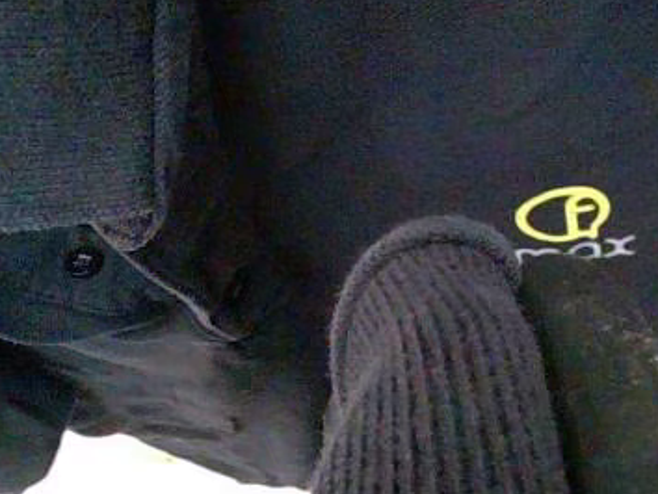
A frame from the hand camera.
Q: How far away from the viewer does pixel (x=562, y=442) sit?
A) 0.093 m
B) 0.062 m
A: B) 0.062 m
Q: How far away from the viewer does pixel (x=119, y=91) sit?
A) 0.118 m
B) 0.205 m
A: A) 0.118 m
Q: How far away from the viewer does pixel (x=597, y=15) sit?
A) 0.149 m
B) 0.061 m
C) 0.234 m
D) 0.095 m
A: A) 0.149 m
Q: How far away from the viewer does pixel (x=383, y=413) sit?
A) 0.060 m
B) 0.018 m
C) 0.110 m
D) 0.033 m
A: A) 0.060 m
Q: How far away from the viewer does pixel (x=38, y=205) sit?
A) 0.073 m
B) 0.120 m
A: B) 0.120 m
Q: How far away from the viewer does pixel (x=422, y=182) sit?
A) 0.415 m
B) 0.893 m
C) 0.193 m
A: C) 0.193 m
